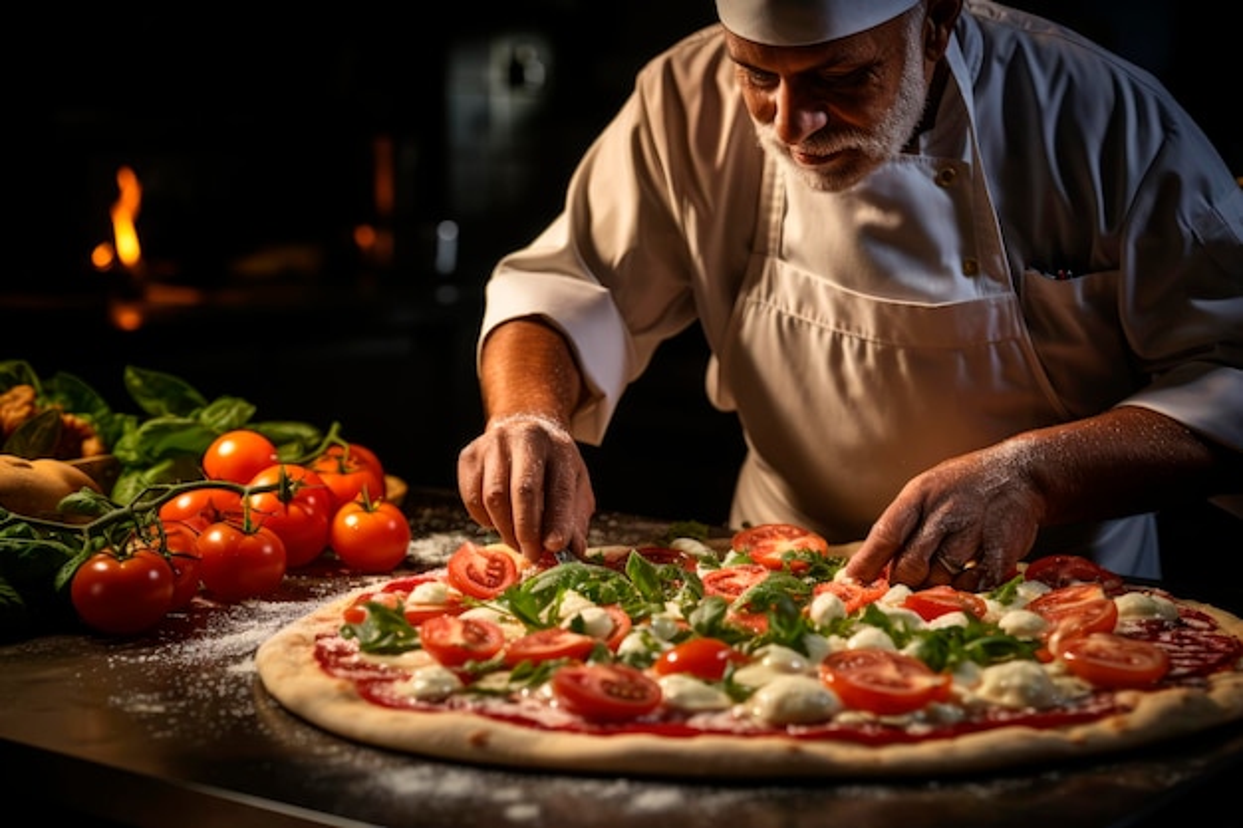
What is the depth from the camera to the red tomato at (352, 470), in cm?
244.5
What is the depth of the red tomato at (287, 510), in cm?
225.2
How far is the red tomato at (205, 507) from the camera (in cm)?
222.5
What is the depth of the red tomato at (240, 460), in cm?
236.7
